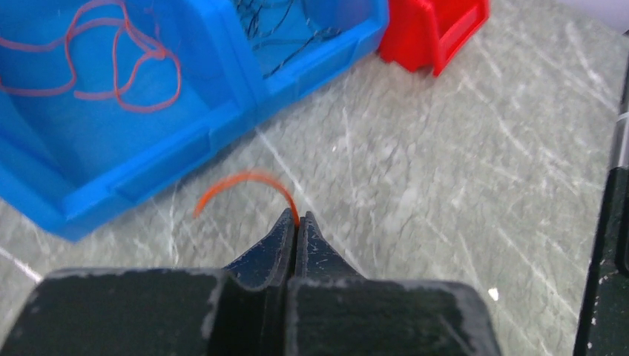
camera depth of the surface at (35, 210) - 17 centimeters
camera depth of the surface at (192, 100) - 29 centimeters
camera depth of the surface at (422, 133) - 32 centimeters
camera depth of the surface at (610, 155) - 34 centimeters
